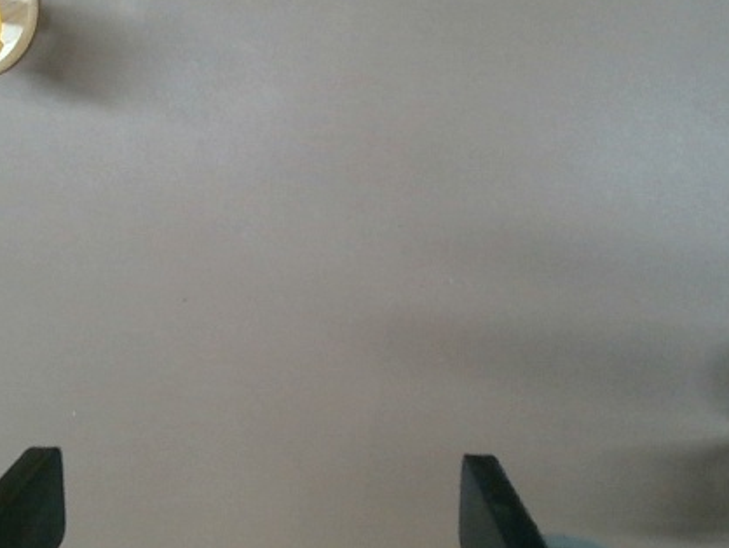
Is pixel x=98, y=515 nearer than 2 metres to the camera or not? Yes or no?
yes
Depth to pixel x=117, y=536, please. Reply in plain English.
Pixel x=117, y=536 sits 0.647 metres from the camera.
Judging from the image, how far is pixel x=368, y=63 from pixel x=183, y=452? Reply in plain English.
Pixel x=183, y=452 lies at a distance from pixel x=368, y=63 of about 0.396 metres.
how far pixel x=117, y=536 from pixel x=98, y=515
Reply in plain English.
distance from pixel x=117, y=536 to pixel x=98, y=515 is roughly 0.028 metres
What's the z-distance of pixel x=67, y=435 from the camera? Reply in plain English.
Pixel x=67, y=435 lies at roughly 0.628 metres from the camera.
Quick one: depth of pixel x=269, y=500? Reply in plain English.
Pixel x=269, y=500 lies at roughly 0.646 metres from the camera.
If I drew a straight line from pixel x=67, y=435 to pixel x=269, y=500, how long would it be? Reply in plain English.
The straight-line distance between pixel x=67, y=435 and pixel x=269, y=500 is 0.202 metres.
